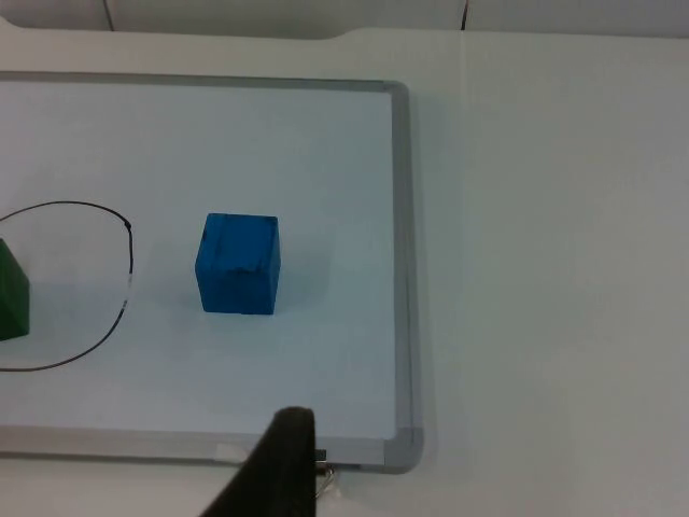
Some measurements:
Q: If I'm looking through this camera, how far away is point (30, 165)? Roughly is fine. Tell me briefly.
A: Looking through the camera, point (30, 165) is about 564 mm away.
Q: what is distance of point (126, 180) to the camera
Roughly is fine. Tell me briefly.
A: The image puts point (126, 180) at a depth of 552 mm.
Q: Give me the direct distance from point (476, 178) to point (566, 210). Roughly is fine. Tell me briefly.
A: Straight-line distance, point (476, 178) to point (566, 210): 79 mm.
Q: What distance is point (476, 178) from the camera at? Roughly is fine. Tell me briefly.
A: The camera is separated from point (476, 178) by 562 mm.
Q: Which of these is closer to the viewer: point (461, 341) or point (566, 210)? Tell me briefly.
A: Depth-wise, of point (461, 341) and point (566, 210), the nearer is point (461, 341).
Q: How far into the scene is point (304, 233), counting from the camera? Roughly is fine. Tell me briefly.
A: The scene depth at point (304, 233) is 514 mm.
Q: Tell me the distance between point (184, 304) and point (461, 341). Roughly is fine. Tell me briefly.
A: The 3D distance between point (184, 304) and point (461, 341) comes to 198 mm.
